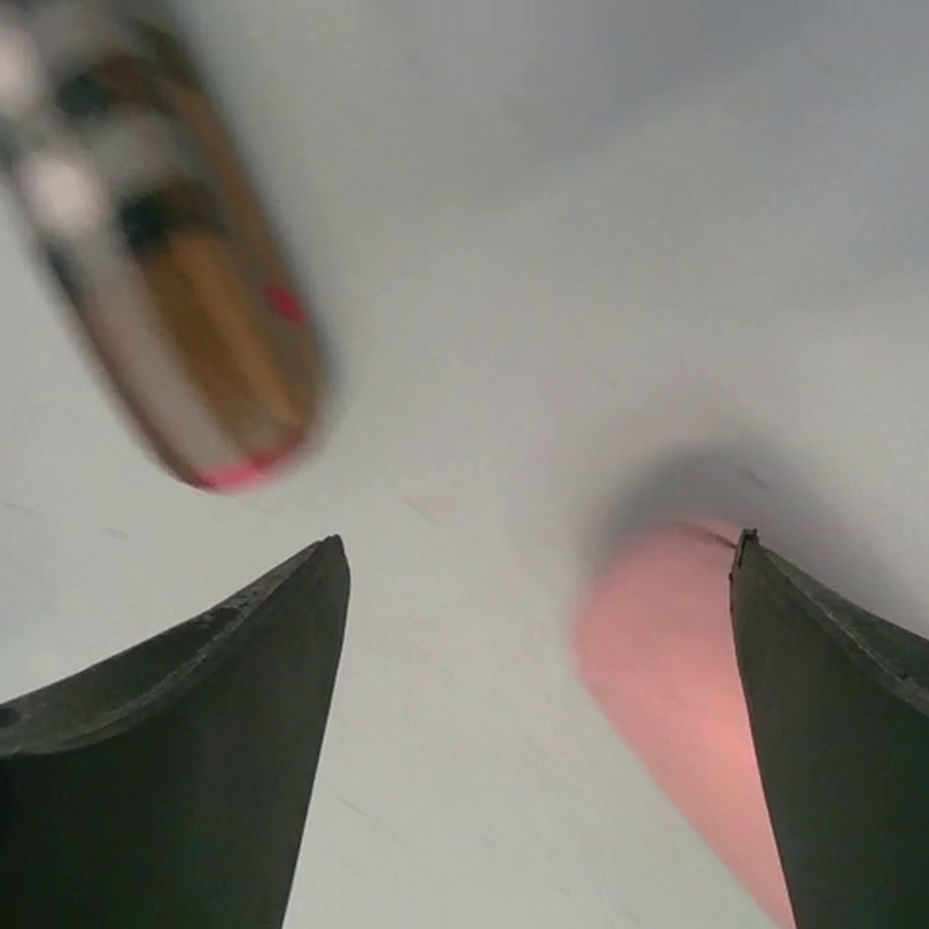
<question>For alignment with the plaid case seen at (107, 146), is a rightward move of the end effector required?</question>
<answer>No.</answer>
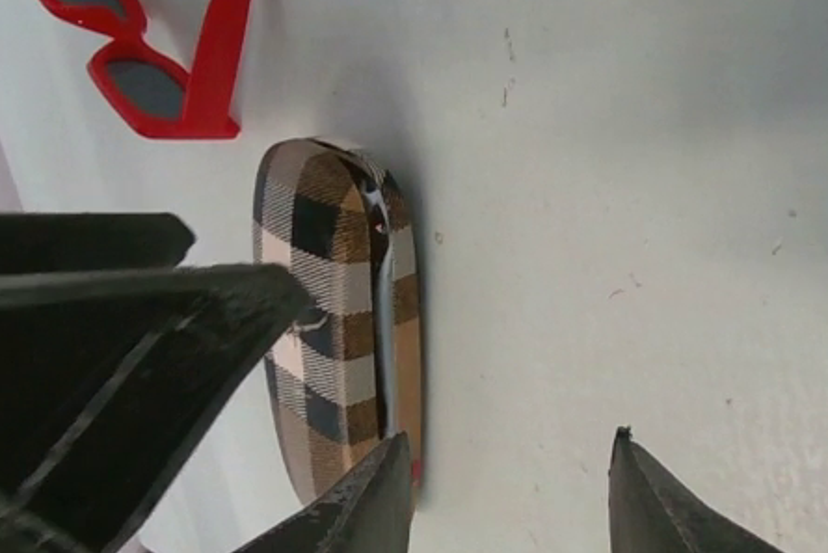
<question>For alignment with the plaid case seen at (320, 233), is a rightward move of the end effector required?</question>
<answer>No.</answer>
